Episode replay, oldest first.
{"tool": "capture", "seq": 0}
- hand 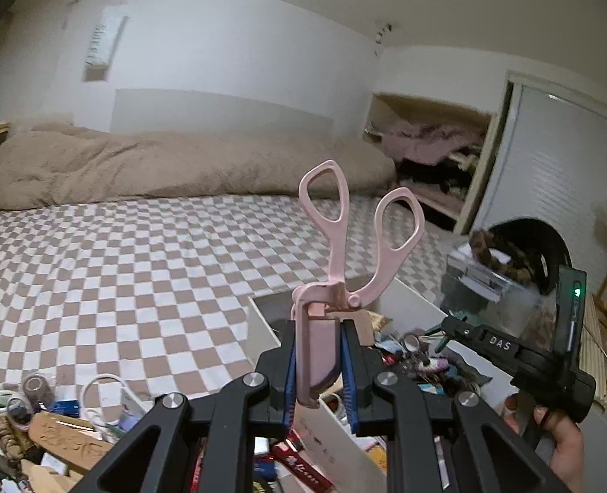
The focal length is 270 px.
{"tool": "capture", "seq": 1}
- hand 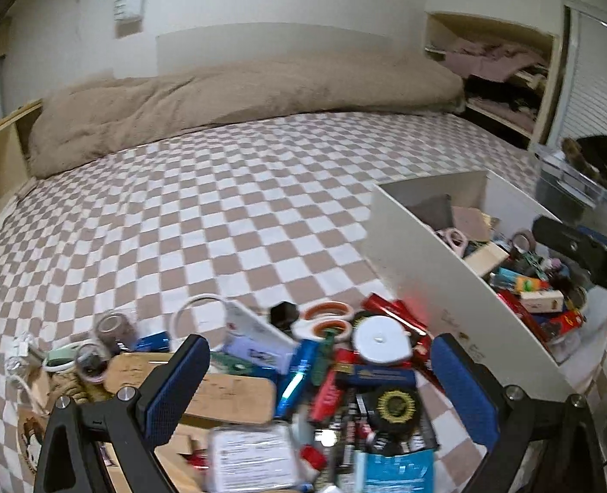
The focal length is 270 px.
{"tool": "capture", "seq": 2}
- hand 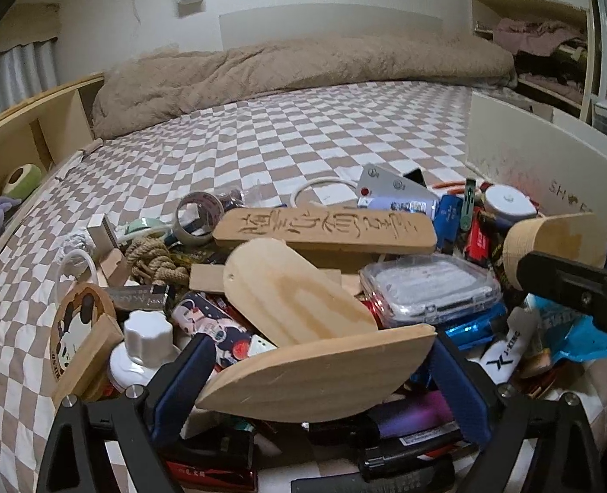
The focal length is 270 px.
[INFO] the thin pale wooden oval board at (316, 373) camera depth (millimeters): 84
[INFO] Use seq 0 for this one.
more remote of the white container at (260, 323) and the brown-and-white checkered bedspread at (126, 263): brown-and-white checkered bedspread
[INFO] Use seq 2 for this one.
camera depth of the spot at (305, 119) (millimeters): 529
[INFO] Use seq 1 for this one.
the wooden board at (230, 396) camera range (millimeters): 189
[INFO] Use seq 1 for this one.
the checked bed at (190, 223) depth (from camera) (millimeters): 419
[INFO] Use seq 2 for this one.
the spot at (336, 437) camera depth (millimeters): 99
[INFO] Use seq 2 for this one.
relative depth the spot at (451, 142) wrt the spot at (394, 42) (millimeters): -388
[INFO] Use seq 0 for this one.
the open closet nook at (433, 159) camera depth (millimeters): 1109
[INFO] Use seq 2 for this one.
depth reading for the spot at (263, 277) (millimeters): 132
